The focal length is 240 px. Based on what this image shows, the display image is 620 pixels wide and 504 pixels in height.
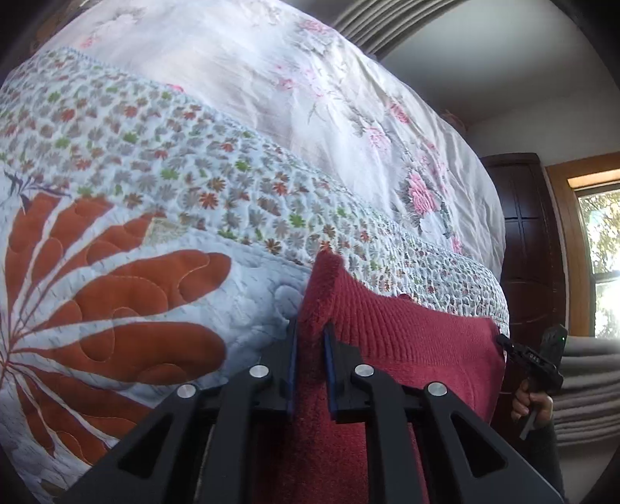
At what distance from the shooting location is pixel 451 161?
73.4cm

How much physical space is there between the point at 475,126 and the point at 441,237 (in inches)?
58.32

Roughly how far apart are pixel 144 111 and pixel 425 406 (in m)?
0.252

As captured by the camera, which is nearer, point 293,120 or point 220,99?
point 220,99

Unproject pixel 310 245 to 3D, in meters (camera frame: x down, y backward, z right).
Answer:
(-0.013, -0.181, 0.000)

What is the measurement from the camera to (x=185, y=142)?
0.146m

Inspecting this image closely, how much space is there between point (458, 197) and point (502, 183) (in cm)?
66.6

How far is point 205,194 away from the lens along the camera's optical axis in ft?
0.446

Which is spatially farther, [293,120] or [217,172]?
[293,120]

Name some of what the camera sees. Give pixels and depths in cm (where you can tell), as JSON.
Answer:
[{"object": "quilt", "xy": [116, 271], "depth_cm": 7.5}, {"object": "red sweater", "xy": [407, 341]}]

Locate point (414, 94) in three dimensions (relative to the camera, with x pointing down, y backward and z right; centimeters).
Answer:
(-66.7, -70.5, 41.4)

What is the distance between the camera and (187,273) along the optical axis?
0.323 feet

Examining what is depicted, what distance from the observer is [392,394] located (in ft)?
0.211

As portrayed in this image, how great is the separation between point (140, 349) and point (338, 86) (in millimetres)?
666

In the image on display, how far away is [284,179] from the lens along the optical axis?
18.8cm

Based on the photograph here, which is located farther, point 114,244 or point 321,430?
point 321,430

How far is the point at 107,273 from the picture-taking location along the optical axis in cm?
7.2

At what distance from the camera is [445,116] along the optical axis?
115.2cm
